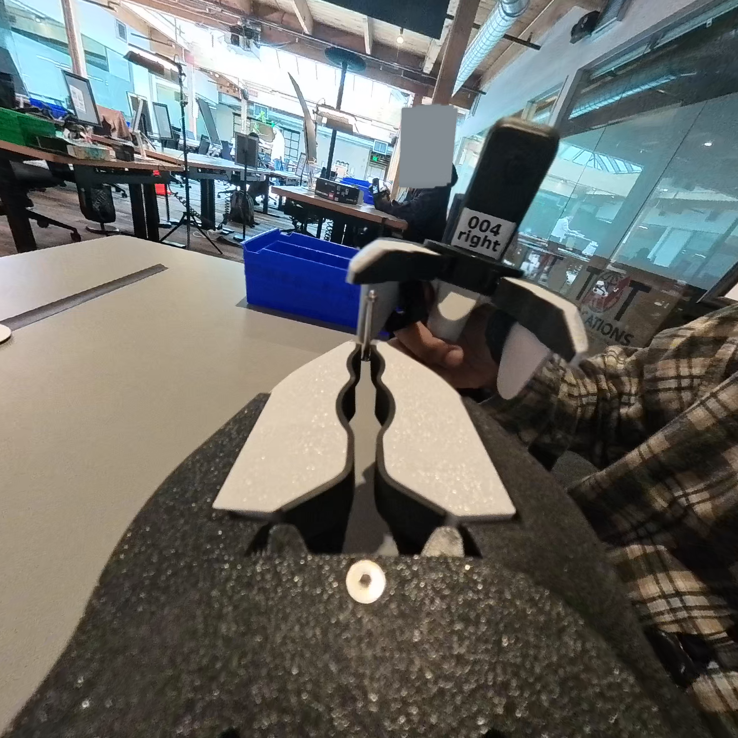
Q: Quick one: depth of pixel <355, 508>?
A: about 26 centimetres
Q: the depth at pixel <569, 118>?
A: about 325 centimetres
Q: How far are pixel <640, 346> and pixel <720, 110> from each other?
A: about 138 centimetres
